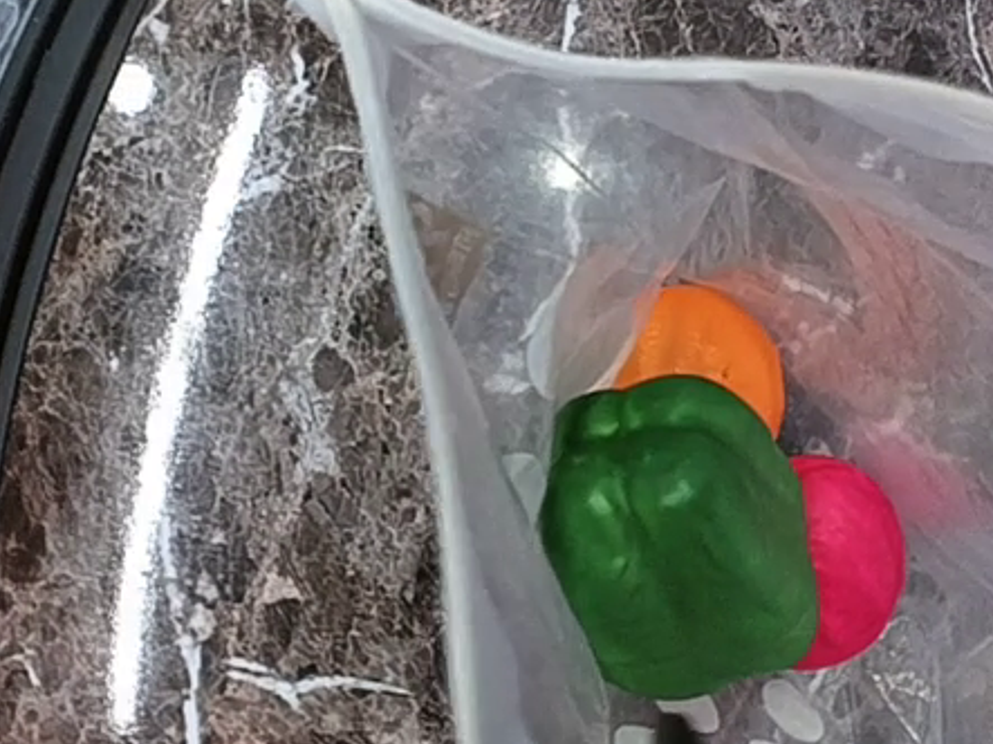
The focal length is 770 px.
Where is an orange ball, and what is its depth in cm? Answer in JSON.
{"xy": [702, 335], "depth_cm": 25.0}
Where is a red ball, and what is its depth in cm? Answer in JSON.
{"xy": [857, 536], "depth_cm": 23.5}
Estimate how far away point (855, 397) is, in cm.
32.2
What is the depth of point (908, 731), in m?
0.31
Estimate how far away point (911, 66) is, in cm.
35.2
